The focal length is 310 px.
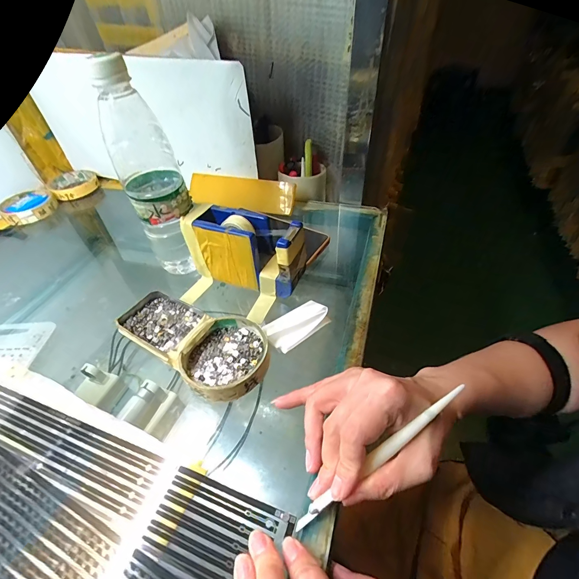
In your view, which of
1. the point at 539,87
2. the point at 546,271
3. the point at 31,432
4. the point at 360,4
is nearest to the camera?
the point at 31,432

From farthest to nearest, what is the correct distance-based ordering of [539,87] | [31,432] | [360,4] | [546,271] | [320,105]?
[539,87] > [546,271] > [320,105] > [360,4] > [31,432]

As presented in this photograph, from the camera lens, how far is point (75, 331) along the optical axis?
22.52 inches

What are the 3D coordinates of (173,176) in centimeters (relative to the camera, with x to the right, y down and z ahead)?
(-13.8, -13.4, 36.5)

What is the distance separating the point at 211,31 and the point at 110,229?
0.492 meters

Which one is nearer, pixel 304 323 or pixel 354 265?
pixel 304 323

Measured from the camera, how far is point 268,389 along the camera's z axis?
460 millimetres

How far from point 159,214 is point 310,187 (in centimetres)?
26.5

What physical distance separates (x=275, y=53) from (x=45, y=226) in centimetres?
48.6

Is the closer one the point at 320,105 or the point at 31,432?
the point at 31,432

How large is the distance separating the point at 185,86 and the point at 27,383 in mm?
414

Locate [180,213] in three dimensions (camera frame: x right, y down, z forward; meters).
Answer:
(-0.122, -0.086, 0.345)

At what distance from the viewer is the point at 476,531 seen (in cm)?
34.5

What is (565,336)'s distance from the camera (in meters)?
0.312

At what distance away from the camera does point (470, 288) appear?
1.534m

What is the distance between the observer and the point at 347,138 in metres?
0.567

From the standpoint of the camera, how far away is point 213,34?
0.476 metres

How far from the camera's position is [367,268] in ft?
1.308

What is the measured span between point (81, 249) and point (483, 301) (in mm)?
1670

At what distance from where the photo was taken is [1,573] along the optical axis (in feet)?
0.649

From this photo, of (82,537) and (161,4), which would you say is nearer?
(82,537)

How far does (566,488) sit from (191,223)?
401mm

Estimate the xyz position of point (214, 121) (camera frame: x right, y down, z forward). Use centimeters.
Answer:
(-11.2, -25.1, 46.1)
